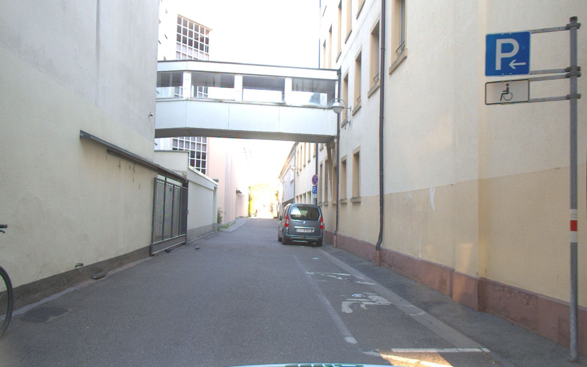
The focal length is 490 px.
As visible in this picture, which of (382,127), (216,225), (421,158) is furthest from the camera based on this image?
(216,225)

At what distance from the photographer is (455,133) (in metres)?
8.10

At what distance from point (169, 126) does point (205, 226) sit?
6.94 m

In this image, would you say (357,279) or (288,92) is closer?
(357,279)

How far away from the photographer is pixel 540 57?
463cm

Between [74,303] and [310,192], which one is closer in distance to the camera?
[74,303]

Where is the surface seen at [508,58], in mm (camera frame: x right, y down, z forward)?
(2040, -1131, 4795)

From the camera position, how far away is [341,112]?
1807 cm

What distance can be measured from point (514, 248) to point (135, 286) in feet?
20.0

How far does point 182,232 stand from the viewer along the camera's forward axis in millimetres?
17711

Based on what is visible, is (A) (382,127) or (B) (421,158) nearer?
(B) (421,158)

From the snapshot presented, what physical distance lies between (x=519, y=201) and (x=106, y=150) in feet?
22.8

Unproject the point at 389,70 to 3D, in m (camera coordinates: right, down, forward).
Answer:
(2.35, -2.69, 12.69)

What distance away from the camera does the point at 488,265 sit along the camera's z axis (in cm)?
678

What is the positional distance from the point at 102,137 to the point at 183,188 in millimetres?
10181

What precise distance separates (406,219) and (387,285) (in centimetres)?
166

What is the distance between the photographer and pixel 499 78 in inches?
189

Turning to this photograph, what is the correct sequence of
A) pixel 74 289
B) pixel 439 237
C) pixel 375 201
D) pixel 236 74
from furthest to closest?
pixel 236 74
pixel 375 201
pixel 439 237
pixel 74 289

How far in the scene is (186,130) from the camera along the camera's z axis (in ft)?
66.6

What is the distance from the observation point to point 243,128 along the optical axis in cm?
2042

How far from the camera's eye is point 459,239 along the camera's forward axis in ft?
24.8

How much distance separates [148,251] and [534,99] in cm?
1034

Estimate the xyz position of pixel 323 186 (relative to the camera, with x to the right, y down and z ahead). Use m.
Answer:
(1.37, 0.28, 26.34)
